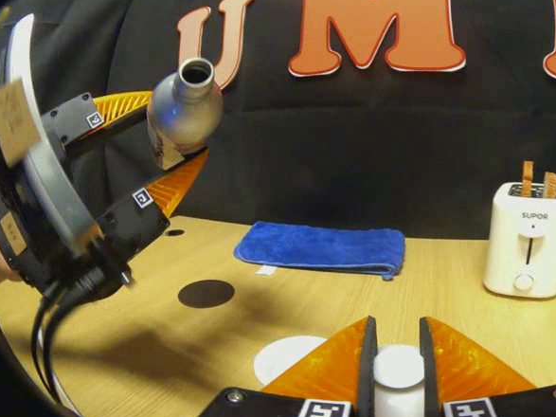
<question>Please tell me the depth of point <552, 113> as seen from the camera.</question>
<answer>Point <552, 113> sits about 13.5 inches away.</answer>
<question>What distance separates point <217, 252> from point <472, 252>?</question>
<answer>About 21.1 inches, straight-line.</answer>
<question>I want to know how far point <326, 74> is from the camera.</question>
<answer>Roughly 22.2 inches from the viewpoint.</answer>
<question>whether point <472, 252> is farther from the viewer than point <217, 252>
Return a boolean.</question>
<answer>false</answer>
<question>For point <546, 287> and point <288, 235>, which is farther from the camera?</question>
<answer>Point <288, 235>, it's more distant.</answer>
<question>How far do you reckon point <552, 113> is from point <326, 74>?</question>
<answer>It comes to 18.2 inches.</answer>
